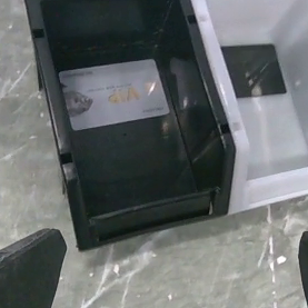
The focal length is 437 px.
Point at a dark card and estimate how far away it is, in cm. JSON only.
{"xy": [249, 69], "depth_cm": 42.0}
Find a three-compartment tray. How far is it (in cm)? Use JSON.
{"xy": [209, 158], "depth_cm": 33.9}
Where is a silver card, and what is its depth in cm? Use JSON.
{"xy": [117, 97], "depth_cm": 37.5}
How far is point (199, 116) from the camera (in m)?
0.337
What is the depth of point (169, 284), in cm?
35.6
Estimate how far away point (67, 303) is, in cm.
33.1
